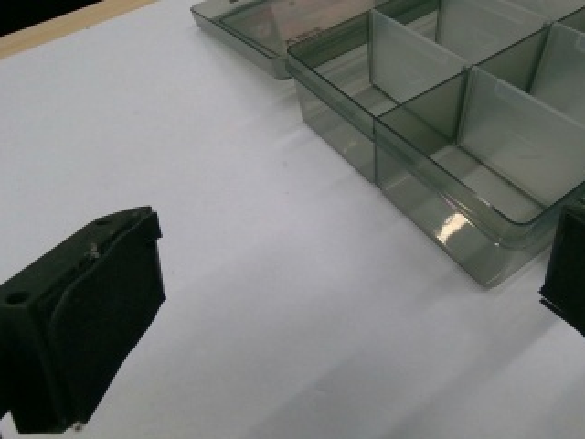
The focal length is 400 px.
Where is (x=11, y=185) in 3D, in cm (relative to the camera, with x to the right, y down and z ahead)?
(-14.6, -1.8, 21.9)

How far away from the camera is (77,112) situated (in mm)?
252

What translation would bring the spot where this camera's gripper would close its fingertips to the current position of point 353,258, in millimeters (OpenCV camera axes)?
(5, 14, 48)

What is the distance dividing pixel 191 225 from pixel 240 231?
24 mm

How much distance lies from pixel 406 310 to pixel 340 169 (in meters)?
0.076

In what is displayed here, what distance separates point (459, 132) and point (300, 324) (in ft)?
0.365

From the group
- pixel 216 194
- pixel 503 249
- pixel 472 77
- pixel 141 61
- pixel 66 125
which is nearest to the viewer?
pixel 503 249

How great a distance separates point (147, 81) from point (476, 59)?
0.199 m

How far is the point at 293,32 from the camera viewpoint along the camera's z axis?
270 mm

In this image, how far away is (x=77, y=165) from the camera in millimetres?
221

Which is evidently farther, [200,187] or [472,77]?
[200,187]

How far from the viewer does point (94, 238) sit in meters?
0.077

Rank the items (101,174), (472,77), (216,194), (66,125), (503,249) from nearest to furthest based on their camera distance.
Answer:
(503,249), (472,77), (216,194), (101,174), (66,125)

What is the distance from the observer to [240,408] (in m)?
0.132

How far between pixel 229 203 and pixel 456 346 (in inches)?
4.46

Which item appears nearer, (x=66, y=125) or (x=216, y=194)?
(x=216, y=194)

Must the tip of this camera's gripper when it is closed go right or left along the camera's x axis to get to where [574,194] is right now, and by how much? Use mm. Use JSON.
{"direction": "right", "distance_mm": 63}

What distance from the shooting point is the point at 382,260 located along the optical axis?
0.509ft

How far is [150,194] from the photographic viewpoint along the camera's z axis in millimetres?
199

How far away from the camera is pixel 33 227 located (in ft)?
0.651

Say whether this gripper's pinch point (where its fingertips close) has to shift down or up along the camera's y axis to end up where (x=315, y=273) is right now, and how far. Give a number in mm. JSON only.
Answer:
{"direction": "down", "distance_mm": 19}

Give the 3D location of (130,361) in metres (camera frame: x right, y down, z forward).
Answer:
(-0.058, 0.052, 0.149)

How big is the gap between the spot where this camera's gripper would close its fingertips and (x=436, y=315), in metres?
0.054

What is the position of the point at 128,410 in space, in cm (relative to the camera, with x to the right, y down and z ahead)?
(-5.5, 6.5, 13.9)

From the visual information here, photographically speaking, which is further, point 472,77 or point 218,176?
point 218,176

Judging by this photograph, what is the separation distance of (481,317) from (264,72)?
18.9cm

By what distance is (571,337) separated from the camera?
0.125m
